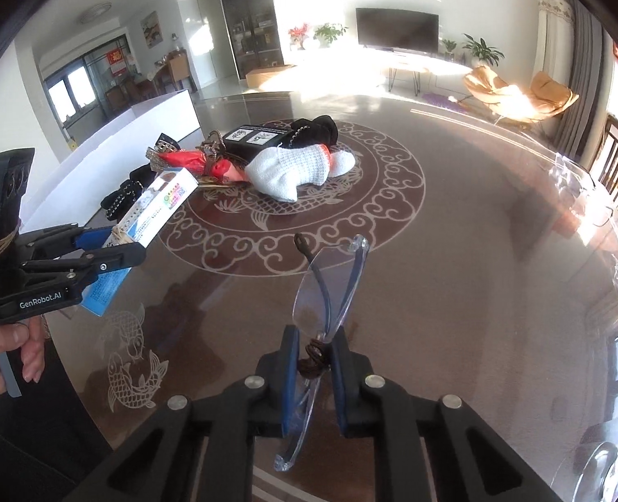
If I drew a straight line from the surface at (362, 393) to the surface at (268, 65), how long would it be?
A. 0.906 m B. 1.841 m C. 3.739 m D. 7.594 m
C
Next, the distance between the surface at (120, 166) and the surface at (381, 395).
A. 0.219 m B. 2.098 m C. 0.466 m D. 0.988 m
C
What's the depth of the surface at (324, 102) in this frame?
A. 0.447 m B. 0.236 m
A
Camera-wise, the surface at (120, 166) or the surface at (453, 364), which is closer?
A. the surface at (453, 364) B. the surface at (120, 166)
A
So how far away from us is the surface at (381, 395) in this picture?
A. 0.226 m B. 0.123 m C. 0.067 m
C
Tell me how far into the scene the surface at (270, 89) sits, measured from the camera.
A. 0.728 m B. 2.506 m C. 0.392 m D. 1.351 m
B
